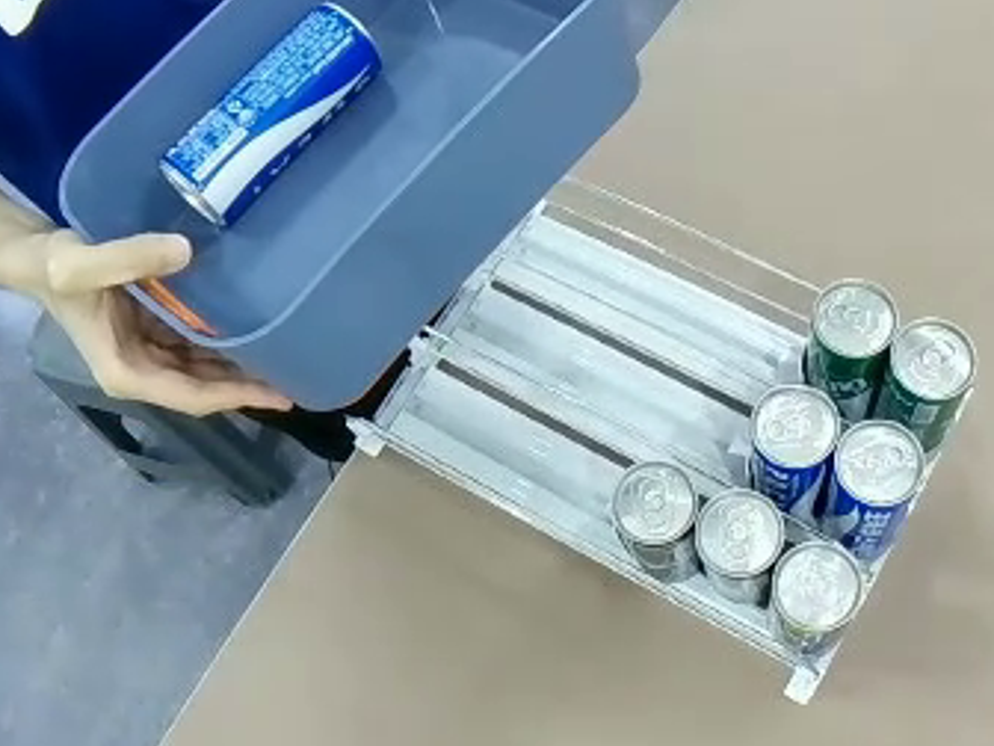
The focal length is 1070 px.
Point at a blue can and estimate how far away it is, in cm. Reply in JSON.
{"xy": [794, 424], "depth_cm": 59.9}
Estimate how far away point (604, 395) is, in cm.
77.0
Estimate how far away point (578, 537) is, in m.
0.741
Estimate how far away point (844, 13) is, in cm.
84.4
